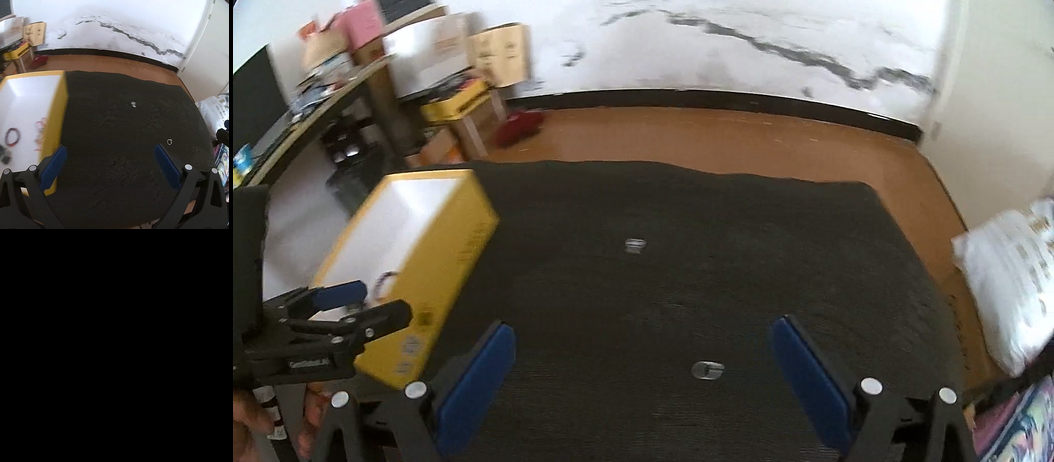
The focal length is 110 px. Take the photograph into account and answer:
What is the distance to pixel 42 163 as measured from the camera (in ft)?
0.219

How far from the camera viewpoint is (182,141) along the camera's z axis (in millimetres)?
338

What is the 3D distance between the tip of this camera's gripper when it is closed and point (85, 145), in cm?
16.2

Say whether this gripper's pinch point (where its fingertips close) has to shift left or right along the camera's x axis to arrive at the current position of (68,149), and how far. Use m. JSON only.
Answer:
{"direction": "left", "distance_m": 0.112}

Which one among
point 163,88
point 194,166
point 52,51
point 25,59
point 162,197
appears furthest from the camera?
point 52,51

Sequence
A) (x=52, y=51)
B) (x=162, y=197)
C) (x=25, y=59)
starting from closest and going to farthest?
1. (x=162, y=197)
2. (x=25, y=59)
3. (x=52, y=51)

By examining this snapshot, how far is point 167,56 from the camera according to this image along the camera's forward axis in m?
1.464

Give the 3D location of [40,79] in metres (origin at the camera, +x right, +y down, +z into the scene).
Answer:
(-0.224, -0.108, 0.260)

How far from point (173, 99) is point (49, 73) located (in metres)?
0.512

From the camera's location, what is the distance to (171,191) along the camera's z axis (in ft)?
0.757

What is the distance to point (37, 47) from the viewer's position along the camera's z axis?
3.567 feet

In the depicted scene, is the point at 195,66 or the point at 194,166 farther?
the point at 195,66

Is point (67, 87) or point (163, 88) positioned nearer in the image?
point (67, 87)

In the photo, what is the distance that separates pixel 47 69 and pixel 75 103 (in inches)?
45.18

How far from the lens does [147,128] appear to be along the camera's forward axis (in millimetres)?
339

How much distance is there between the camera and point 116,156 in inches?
10.64

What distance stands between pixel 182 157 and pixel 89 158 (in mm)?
309

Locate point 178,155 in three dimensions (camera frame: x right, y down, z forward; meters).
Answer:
(0.221, 0.138, 0.304)

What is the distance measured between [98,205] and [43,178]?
0.216 m

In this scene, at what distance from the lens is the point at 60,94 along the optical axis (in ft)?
0.818

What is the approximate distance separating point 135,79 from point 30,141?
0.473 m

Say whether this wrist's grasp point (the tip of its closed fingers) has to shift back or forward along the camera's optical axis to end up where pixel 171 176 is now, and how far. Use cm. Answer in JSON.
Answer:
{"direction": "back", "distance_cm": 6.3}

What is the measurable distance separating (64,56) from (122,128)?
1.484 meters

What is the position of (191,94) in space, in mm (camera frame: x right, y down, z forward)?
(1232, -317, 1402)

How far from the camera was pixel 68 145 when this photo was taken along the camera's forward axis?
25.8 centimetres

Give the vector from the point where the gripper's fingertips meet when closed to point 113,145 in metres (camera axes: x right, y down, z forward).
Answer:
(0.005, 0.051, 0.155)

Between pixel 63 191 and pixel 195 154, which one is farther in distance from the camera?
pixel 195 154
